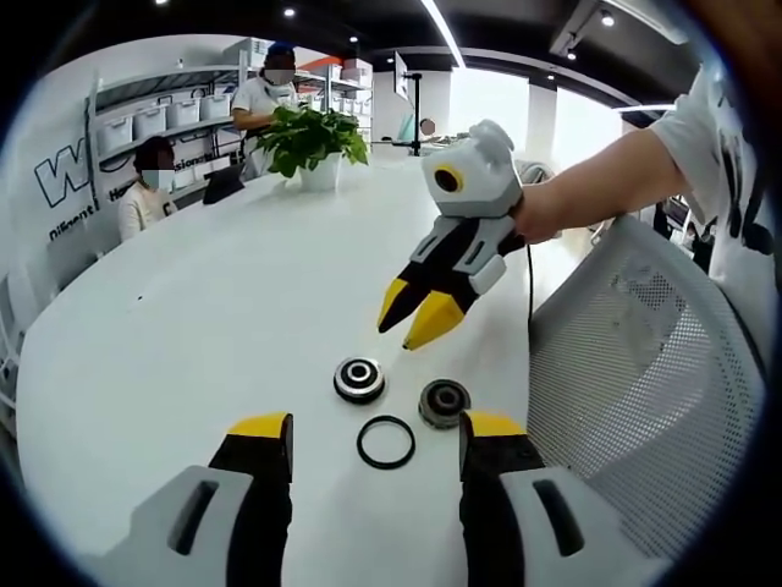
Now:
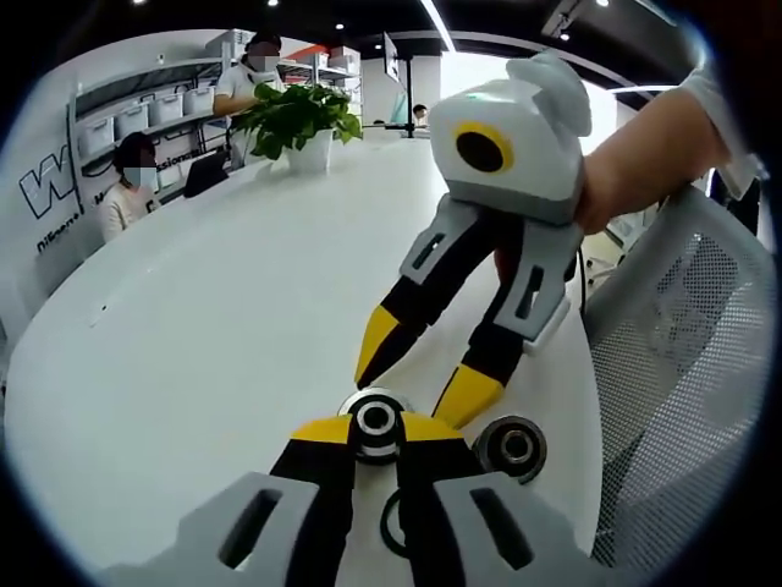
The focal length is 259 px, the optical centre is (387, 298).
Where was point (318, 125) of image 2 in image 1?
[329, 148]
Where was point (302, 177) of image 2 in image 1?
[313, 194]
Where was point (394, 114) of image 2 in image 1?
[401, 131]
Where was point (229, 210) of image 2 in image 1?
[249, 222]
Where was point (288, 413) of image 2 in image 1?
[303, 372]
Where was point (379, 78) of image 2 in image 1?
[389, 95]
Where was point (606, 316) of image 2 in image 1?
[548, 323]
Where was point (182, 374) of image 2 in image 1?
[222, 348]
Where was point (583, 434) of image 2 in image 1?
[509, 404]
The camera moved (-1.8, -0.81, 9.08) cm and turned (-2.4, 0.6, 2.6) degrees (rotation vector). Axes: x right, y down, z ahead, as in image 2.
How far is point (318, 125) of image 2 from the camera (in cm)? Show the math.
Match in image 1: (329, 148)
Lens distortion: too large to triangulate
Depth ≈ 56.6 cm
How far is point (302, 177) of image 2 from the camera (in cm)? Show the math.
Match in image 1: (313, 194)
Lens distortion: too large to triangulate
Depth ≈ 62.3 cm
